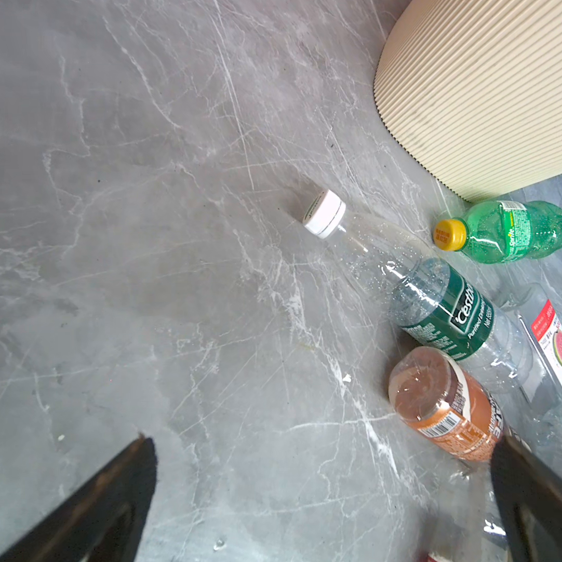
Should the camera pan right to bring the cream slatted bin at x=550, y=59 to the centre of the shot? Yes.
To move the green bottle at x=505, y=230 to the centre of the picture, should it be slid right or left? Left.
